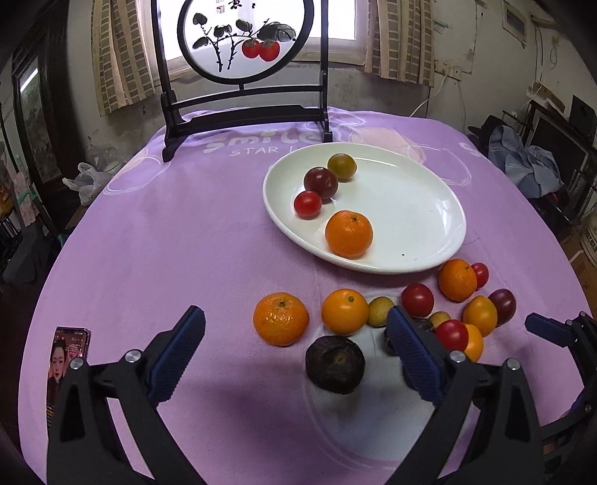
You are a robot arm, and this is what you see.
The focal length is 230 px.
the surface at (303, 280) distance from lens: 8.5 in
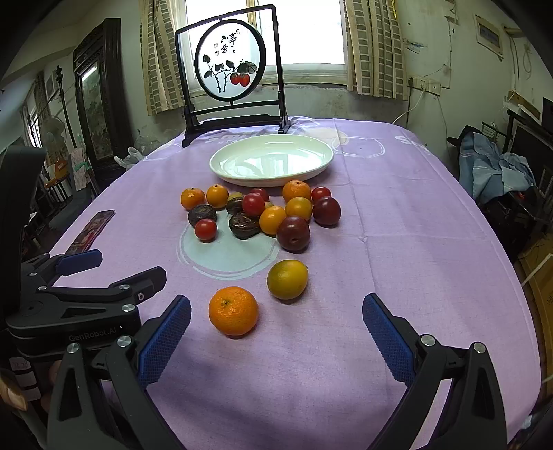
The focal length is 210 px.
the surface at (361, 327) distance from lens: 6.9 in
